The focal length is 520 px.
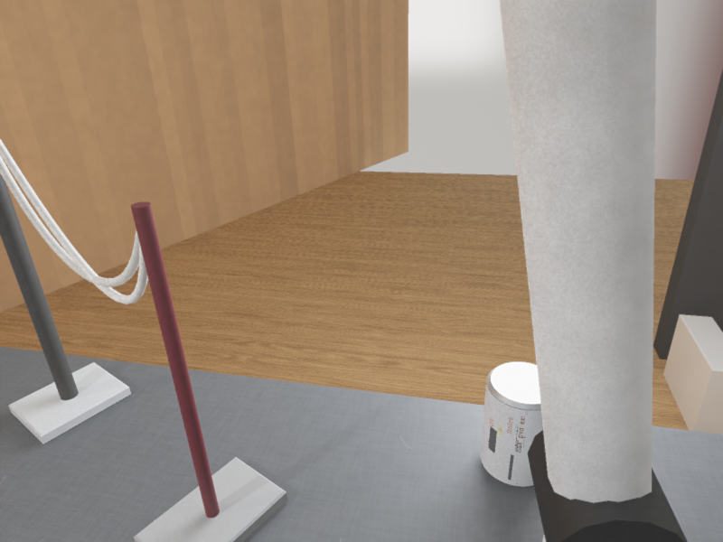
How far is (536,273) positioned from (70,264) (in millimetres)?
431

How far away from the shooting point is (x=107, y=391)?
2.248 ft

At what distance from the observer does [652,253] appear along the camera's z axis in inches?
9.89

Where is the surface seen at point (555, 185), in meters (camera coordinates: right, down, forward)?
(0.088, -0.039, 0.235)

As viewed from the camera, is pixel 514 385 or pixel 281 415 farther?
pixel 281 415

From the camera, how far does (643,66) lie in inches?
8.30

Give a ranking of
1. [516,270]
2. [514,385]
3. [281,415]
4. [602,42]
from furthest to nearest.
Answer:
[516,270] > [281,415] > [514,385] > [602,42]

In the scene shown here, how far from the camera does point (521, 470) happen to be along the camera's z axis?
52.7cm

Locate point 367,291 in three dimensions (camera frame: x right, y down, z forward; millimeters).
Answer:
(30, 104, 2669)

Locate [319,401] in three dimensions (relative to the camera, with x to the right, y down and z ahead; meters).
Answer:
(-0.054, 0.169, 0.675)

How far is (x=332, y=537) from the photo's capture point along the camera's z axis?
1.635 ft

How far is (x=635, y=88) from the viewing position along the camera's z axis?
0.212 metres

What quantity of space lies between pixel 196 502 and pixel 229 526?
4.8cm

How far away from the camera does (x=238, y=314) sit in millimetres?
2504

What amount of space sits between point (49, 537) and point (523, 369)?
0.500m

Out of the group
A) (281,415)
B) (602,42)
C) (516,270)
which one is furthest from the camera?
(516,270)

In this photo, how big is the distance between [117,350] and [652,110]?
2398 mm

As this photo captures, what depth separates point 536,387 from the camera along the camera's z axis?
0.515 meters

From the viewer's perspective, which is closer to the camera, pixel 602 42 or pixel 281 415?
pixel 602 42

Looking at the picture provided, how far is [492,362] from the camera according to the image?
82.27 inches

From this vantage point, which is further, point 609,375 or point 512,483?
point 512,483

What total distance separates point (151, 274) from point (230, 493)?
10.49 inches

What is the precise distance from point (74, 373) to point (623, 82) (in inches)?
29.61
